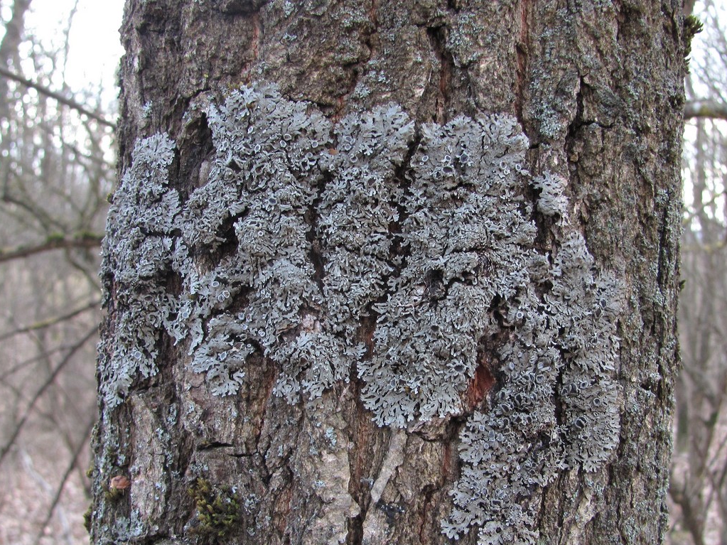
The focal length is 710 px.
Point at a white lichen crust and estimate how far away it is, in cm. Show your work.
Position in the image: (381, 277)
Opposite edges: (121, 179), (616, 392)
Size in the image = sqrt((616 - 121)^2 + (392 - 179)^2) = 539 px
Actual size: about 18.8 cm
Distance from the camera = focal length * actual size / size in the image = 710 * 18.8 / 539 = 24.8 cm
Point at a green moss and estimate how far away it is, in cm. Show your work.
Position in the image: (215, 507)
Opposite edges: (199, 478), (228, 532)
Size in the image = sqrt((228 - 199)^2 + (532 - 478)^2) = 61 px
Actual size: about 2.1 cm
Distance from the camera = focal length * actual size / size in the image = 710 * 2.1 / 61 = 24.4 cm
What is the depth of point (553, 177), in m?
0.247
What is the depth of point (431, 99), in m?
0.247
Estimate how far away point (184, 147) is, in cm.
26.7
